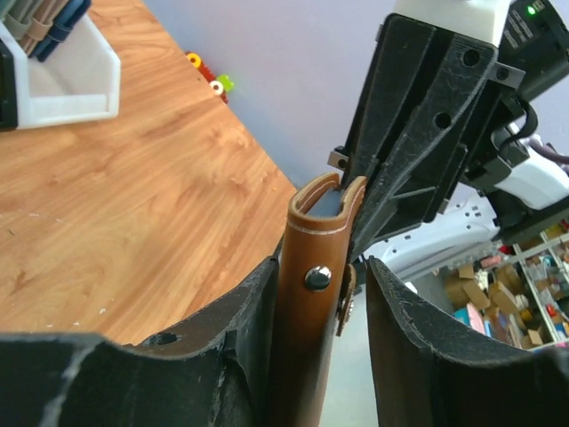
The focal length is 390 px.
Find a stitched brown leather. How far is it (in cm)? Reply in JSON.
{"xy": [316, 237], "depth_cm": 10.3}
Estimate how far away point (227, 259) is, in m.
0.538
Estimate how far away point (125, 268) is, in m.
0.406
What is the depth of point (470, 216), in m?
0.526
